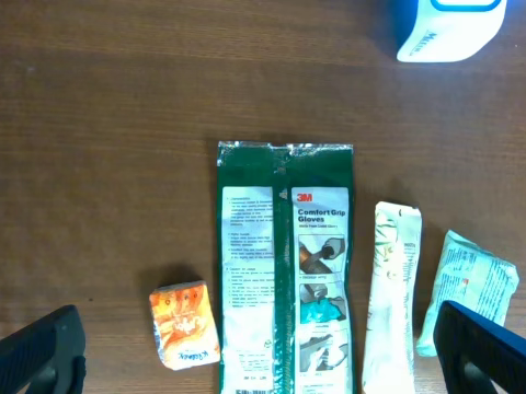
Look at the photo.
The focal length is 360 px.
Q: does the scanner located at <448, 31> fall within 30 in of gripper tips
A: yes
